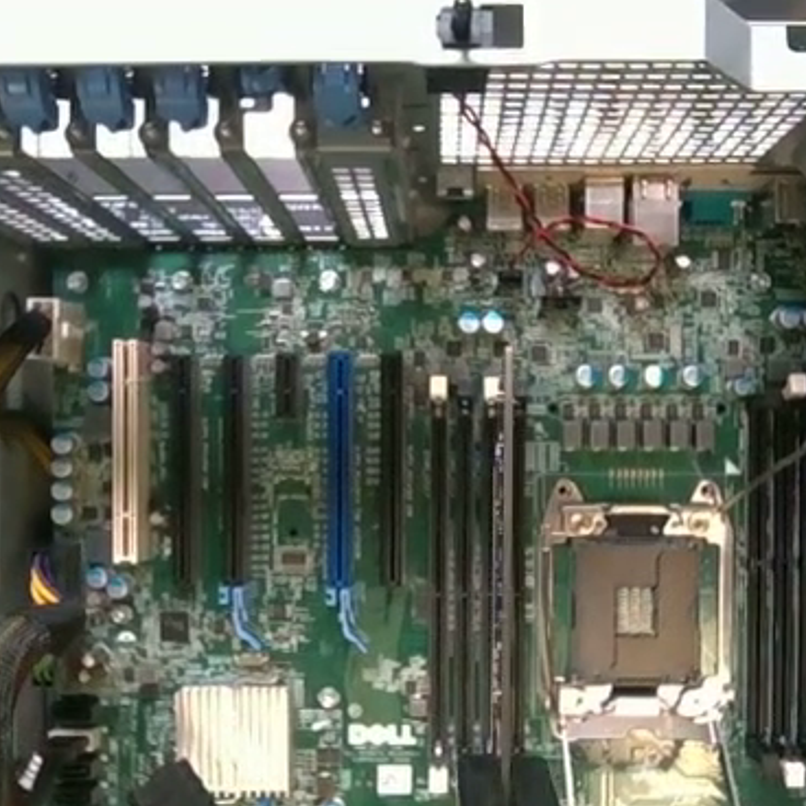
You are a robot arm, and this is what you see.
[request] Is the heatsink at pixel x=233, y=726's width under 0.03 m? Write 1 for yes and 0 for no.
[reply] 0
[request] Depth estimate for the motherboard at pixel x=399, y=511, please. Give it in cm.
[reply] About 33.8 cm.
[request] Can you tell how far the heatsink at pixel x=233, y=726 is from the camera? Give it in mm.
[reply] About 337 mm.
